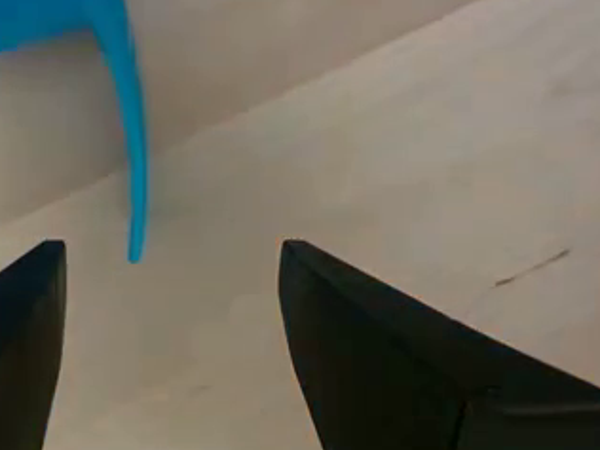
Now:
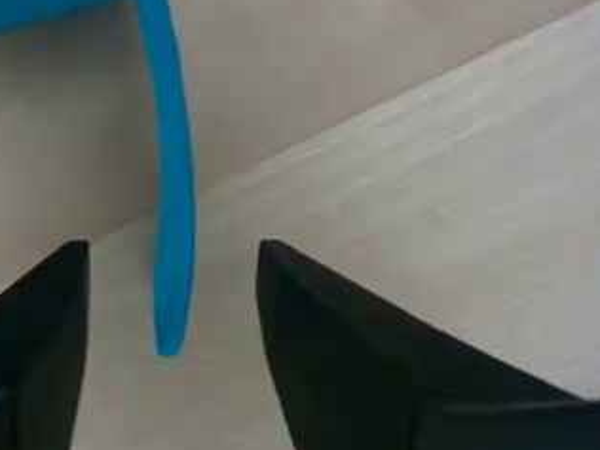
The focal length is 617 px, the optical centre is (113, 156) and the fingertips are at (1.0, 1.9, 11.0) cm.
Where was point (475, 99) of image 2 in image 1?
[375, 79]
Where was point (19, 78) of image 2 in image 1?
[27, 76]
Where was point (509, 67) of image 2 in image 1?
[400, 55]
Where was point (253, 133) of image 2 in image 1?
[204, 105]
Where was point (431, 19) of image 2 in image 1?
[338, 22]
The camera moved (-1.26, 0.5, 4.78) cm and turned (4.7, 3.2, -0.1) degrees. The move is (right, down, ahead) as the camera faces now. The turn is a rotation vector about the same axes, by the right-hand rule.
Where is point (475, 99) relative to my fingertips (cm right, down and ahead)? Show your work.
In image 1: (375, 79)
Lens distortion: small
Without the rotation = (375, 79) rotated by (-4.7, -3.2, 0.1) degrees = (334, 132)
Shift in x = 334 - 475 = -141 px
Pixels from centre = 334 - 113 = 221 px
Depth = (focal length × move right - pixels from centre × move ahead) / shift = (617 × (-1.26) - 221 × 4.78) / (-141) = (-777.42 - 1056.38) / (-141) = -1833.8 / (-141) = 13.0 cm
Right of the camera = (x - centre x) × depth / focal length = (475 - 113) × 13.0 / 617 = 7.6 cm
Down from the camera = (y - centre y) × depth / focal length = (99 - 156) × 13.0 / 617 = -1.2 cm
Offset = (right, down, depth) - fingertips = (7.6, -1.2, 13.0) - (1.0, 1.9, 11.0) = (6.6, -3.1, 2.0) cm
Between the fingers? no
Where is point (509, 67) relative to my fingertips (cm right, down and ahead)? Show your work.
In image 1: (400, 55)
Lens distortion: small
Without the rotation = (400, 55) rotated by (-4.7, -3.2, 0.1) degrees = (357, 109)
Shift in x = 357 - 509 = -152 px
Pixels from centre = 357 - 113 = 244 px
Depth = (focal length × move right - pixels from centre × move ahead) / shift = (617 × (-1.26) - 244 × 4.78) / (-152) = (-777.42 - 1166.32) / (-152) = -1943.74 / (-152) = 12.8 cm
Right of the camera = (x - centre x) × depth / focal length = (509 - 113) × 12.8 / 617 = 8.2 cm
Down from the camera = (y - centre y) × depth / focal length = (67 - 156) × 12.8 / 617 = -1.8 cm
Offset = (right, down, depth) - fingertips = (8.2, -1.8, 12.8) - (1.0, 1.9, 11.0) = (7.2, -3.7, 1.8) cm
Between the fingers? no
